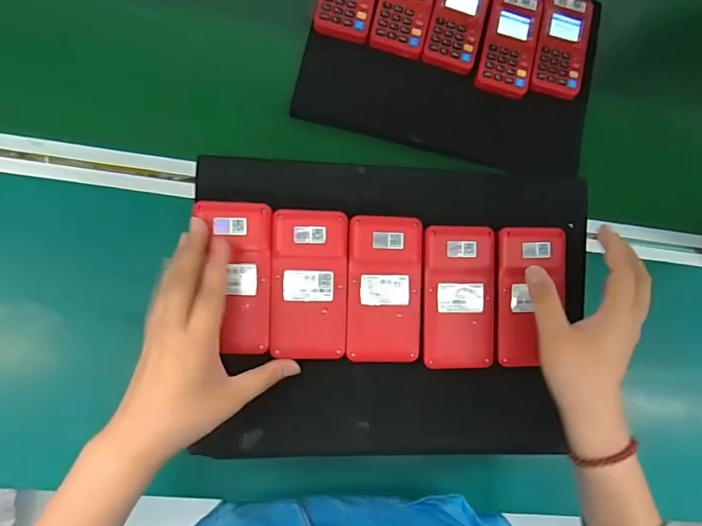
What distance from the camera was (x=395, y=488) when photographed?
20.43 inches

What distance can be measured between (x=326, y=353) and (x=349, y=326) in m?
0.03

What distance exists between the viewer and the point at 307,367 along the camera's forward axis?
392 mm

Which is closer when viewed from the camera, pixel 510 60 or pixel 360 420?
pixel 360 420

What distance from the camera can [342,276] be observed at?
39.6 cm

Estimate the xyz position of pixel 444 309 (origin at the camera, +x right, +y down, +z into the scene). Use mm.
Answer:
(80, 40, 396)

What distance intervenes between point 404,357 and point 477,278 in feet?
0.30

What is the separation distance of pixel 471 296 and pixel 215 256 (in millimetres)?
211

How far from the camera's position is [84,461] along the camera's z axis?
0.32 meters

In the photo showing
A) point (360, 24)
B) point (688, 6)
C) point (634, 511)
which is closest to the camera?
point (634, 511)

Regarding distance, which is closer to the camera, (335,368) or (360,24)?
(335,368)

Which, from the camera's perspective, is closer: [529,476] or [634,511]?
[634,511]

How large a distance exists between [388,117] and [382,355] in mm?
345

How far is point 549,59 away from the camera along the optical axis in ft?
1.83

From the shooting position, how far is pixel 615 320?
0.33 m

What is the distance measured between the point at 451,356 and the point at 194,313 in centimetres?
21.0

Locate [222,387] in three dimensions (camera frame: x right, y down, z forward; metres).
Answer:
(-0.095, 0.093, 0.353)

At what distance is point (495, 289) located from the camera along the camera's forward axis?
404 millimetres

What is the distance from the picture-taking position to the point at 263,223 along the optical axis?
0.39 metres

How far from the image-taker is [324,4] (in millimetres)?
545

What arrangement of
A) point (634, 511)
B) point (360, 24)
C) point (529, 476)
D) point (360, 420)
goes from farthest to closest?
point (360, 24) → point (529, 476) → point (360, 420) → point (634, 511)

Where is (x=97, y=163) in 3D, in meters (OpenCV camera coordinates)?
(-0.274, -0.107, 0.543)

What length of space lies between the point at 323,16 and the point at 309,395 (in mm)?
412
